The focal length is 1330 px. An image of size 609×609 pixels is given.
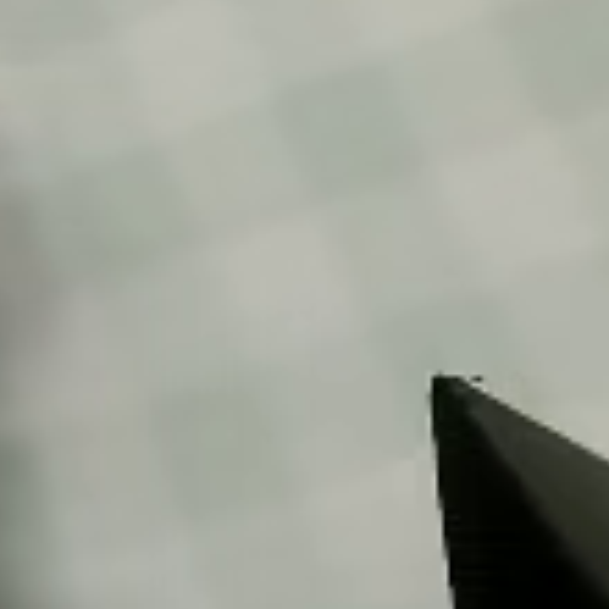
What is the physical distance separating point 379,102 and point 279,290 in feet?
0.219

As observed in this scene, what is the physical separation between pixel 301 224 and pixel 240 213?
0.065 ft

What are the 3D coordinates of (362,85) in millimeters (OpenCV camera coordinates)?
(18, -69, 418)

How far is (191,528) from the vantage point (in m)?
0.408

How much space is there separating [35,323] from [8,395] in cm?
2.5

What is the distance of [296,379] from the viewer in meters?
0.409

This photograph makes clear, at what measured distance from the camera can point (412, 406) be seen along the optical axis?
0.400 metres

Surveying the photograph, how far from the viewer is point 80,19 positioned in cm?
43.7

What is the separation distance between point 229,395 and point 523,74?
0.439 feet

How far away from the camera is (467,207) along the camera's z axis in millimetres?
403

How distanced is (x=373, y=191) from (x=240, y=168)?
44 mm

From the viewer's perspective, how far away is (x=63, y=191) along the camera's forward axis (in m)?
0.430

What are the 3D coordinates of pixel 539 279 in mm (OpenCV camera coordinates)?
(69, -7, 396)

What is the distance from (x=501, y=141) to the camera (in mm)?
404

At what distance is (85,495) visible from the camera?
415 mm

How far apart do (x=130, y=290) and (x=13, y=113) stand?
0.074 meters

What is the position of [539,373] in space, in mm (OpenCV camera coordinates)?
(68, 20, 394)

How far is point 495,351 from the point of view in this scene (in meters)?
0.396
